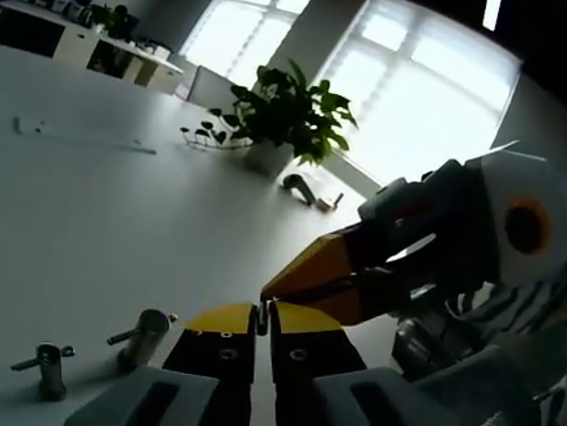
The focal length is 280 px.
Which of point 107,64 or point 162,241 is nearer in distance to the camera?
point 162,241

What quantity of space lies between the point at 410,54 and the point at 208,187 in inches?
100.33

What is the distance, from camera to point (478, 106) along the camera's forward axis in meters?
1.849

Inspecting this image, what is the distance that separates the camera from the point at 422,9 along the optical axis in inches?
77.02

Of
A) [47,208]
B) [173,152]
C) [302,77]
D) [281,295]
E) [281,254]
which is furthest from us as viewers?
[302,77]

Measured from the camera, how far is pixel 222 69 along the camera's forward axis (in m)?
3.207

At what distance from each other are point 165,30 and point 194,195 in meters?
4.890

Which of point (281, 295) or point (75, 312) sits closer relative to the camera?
point (281, 295)

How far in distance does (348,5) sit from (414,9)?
2.436 feet

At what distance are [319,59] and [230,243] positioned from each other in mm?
2653

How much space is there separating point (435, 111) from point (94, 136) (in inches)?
98.50

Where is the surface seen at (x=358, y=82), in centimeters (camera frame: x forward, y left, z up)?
(237.1, -75.8, 123.2)

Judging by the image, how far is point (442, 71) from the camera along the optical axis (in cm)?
197.9

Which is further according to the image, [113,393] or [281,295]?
[281,295]

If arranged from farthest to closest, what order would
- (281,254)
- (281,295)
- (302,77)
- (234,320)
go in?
(302,77) > (281,254) > (281,295) > (234,320)

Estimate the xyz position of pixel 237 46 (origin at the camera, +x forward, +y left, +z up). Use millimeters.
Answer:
(3097, 579, 2193)

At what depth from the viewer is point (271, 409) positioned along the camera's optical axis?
203 mm

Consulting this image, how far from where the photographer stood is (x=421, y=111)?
2.118m

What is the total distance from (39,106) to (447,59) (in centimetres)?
286.0

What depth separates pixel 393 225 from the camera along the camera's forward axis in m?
0.132

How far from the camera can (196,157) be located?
63.7cm

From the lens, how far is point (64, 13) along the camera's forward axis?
2.626 metres

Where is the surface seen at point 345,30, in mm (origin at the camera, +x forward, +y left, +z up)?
(2318, -695, 1843)
